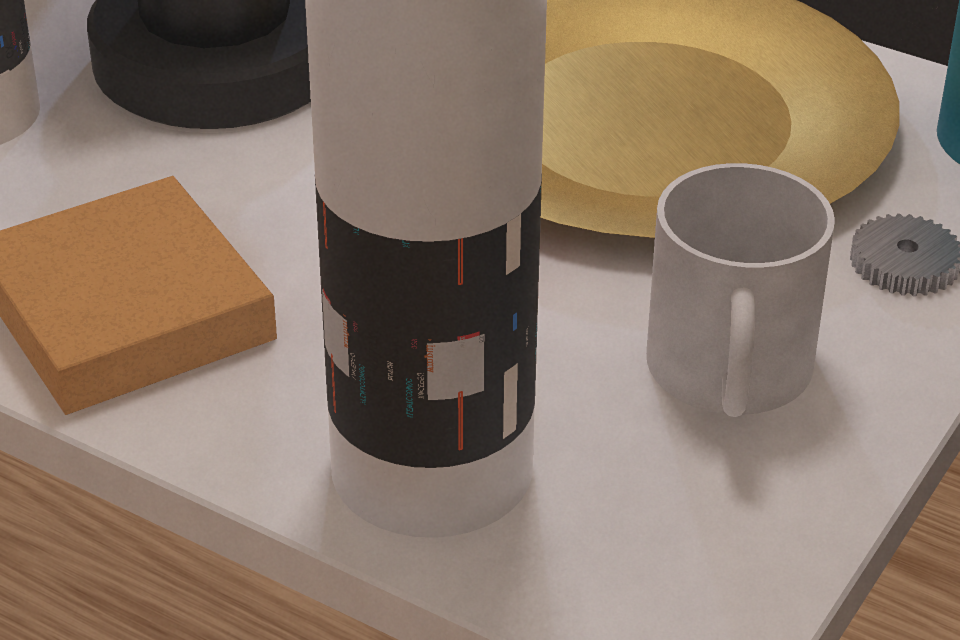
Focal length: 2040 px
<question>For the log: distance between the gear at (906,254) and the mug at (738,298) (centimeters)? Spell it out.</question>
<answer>Sixteen centimetres.</answer>
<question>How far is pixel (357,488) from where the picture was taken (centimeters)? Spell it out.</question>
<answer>Eighty-five centimetres.</answer>
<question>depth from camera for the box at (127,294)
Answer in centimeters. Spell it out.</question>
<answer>Ninety-four centimetres.</answer>
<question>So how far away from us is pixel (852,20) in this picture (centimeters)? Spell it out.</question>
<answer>Two hundred eight centimetres.</answer>
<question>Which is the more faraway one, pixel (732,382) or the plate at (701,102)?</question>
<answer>The plate at (701,102).</answer>
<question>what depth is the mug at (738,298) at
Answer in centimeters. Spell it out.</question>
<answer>Eighty-six centimetres.</answer>
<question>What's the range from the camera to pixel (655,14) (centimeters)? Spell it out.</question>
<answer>One hundred seventeen centimetres.</answer>
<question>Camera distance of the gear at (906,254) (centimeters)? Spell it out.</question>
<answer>Ninety-nine centimetres.</answer>
